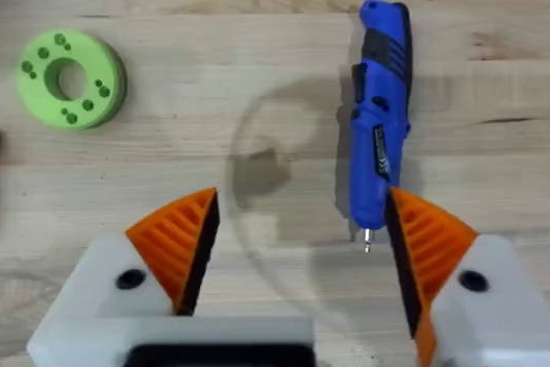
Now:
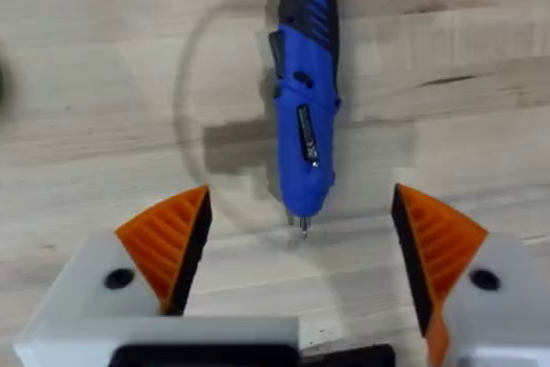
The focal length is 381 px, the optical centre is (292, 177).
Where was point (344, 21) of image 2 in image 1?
[416, 62]
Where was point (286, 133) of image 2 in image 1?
[361, 150]
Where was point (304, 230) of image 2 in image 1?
[366, 246]
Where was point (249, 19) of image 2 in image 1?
[333, 55]
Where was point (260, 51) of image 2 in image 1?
[341, 82]
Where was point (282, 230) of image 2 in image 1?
[343, 246]
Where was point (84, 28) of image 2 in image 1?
[200, 52]
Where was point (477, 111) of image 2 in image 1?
[534, 150]
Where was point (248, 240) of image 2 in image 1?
[311, 252]
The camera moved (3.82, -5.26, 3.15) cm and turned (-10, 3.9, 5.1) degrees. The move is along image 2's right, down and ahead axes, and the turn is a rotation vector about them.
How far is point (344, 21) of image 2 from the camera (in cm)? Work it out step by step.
Same point in image 1: (416, 62)
Lens distortion: small
Corrected for the turn = (416, 62) rotated by (10, -3.9, -5.1) degrees = (382, -23)
Shift in y = -23 - 21 = -44 px
Pixels from centre = -23 - 177 = -200 px
Depth = (focal length * move down - pixels from centre * move ahead) / shift = (381 * (-5.26) - (-200) * 3.15) / (-44) = (-2004.06 - (-630)) / (-44) = -1374.06 / (-44) = 31.2 cm
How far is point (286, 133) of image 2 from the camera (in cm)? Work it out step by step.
Same point in image 1: (361, 150)
Lens distortion: small
Corrected for the turn = (361, 150) rotated by (10, -3.9, -5.1) degrees = (330, 77)
Shift in y = 77 - 133 = -56 px
Pixels from centre = 77 - 177 = -100 px
Depth = (focal length * move down - pixels from centre * move ahead) / shift = (381 * (-5.26) - (-100) * 3.15) / (-56) = (-2004.06 - (-315)) / (-56) = -1689.06 / (-56) = 30.2 cm
